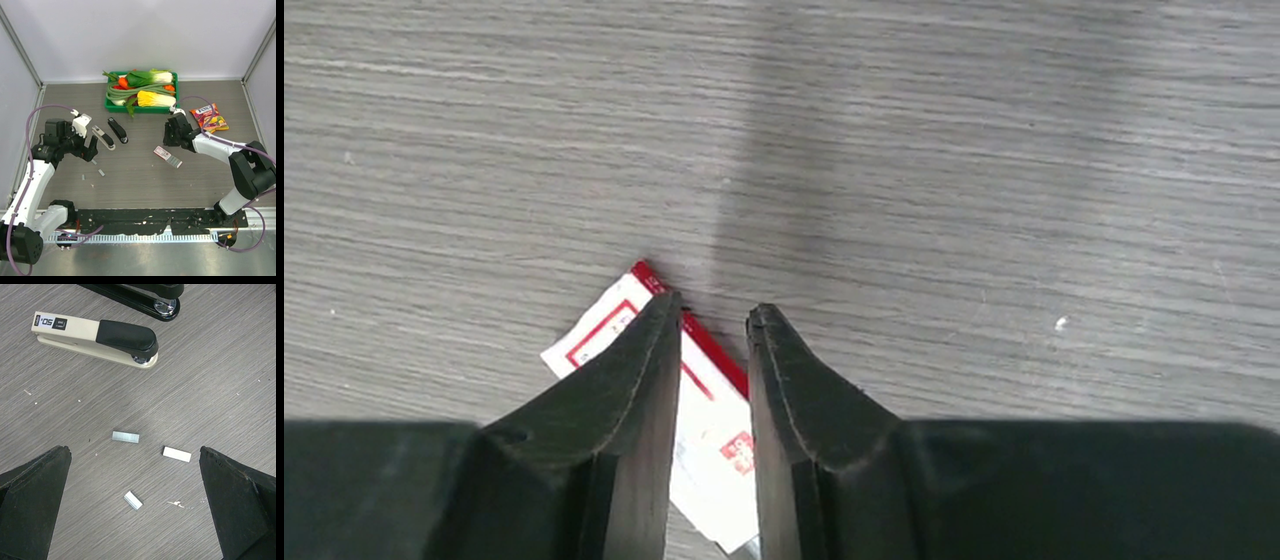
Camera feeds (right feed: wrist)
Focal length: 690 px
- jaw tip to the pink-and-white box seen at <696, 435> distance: 55 millimeters
